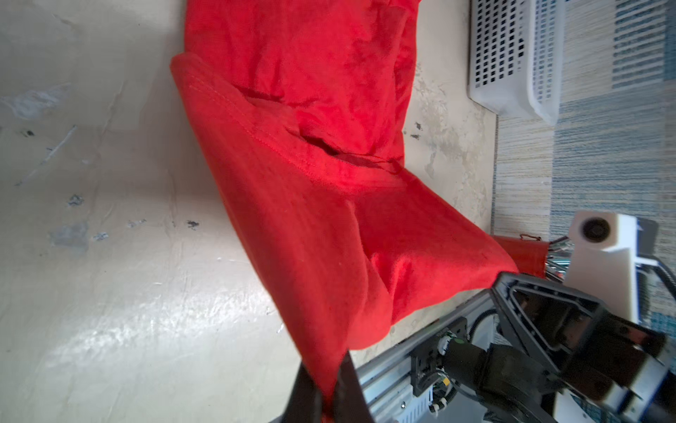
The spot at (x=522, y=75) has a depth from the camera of 14.9 in.
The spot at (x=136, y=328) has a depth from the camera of 6.3 in.
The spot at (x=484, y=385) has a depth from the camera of 13.2 in.
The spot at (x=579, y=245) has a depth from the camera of 8.8 in.
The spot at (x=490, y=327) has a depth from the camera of 23.6 in.
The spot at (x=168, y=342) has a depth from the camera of 6.7 in.
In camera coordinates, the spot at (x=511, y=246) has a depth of 19.7 in.
